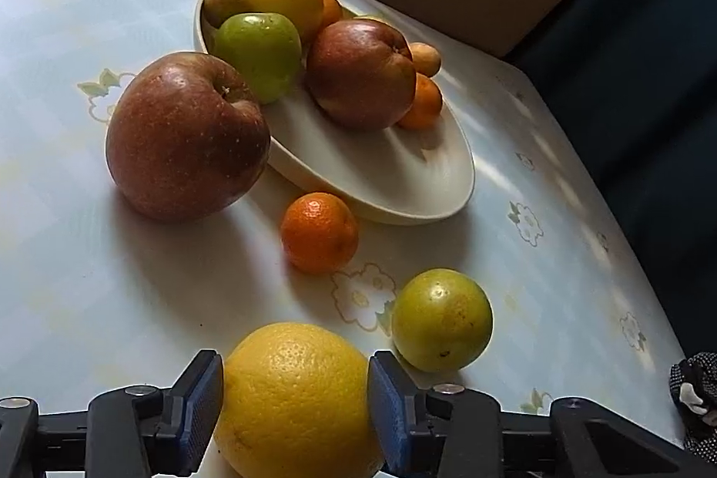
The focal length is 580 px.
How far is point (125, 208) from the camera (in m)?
0.23
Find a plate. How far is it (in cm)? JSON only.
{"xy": [403, 177], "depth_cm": 34.9}
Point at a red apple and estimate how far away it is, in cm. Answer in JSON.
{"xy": [187, 136], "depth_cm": 19.4}
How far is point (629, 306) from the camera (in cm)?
46.1
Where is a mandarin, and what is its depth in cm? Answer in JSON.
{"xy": [318, 232], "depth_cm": 24.3}
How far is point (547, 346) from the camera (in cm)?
34.0
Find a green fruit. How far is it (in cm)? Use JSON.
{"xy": [441, 319], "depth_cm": 23.9}
